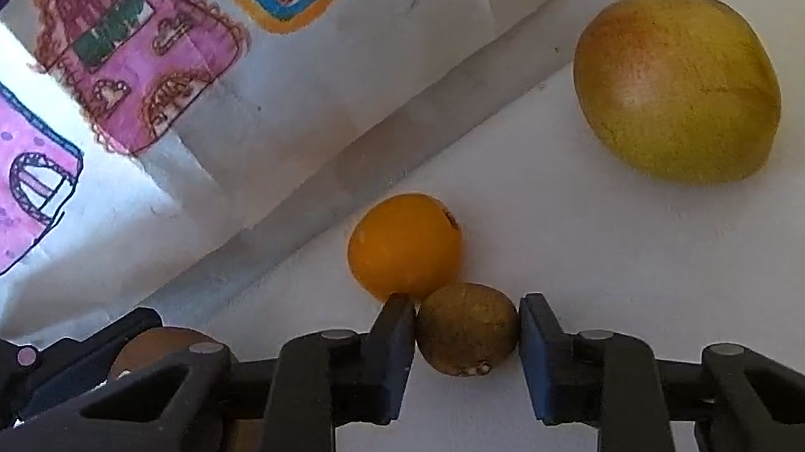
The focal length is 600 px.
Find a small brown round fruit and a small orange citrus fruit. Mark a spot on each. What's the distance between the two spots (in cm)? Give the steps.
Small brown round fruit: at (466, 325), depth ≈ 13.1 cm
Small orange citrus fruit: at (408, 246), depth ≈ 16.2 cm
Offset across the image ≈ 2.1 cm
Depth offset = 16.2 - 13.1 = 3.1 cm
Total distance = √(offset across the image² + depth offset²) = √(2.1² + 3.1²) = 3.7 cm
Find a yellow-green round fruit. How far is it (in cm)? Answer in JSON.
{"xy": [676, 83], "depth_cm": 14.1}
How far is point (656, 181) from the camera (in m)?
0.176
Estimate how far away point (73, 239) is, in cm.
15.2
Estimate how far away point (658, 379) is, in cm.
8.0
